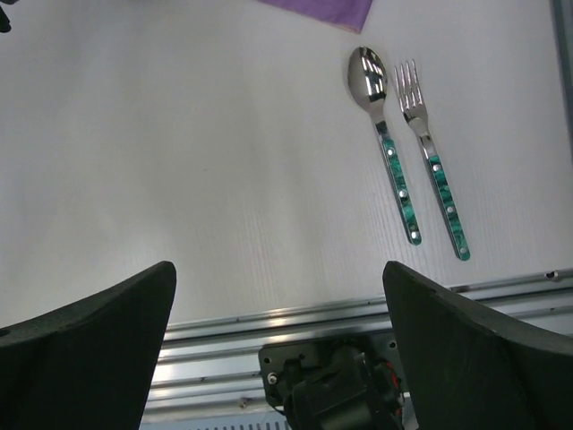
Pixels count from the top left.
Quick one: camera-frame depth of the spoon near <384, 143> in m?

0.372 m

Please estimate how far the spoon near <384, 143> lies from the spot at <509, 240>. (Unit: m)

0.168 m

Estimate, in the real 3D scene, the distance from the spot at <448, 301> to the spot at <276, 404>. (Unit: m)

0.364 m

